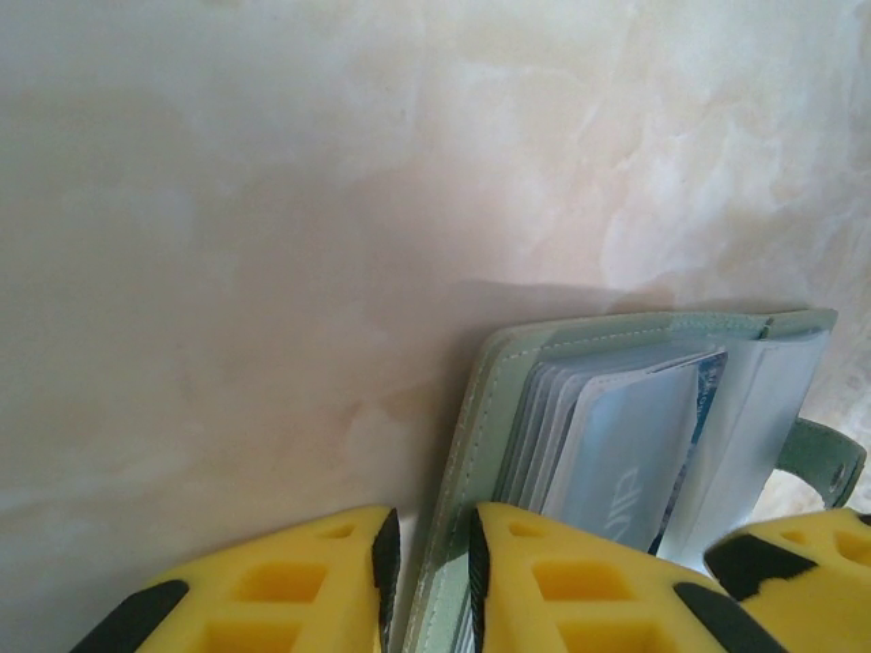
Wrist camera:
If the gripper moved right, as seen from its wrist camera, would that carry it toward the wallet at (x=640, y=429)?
yes

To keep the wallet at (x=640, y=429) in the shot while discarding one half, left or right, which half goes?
left

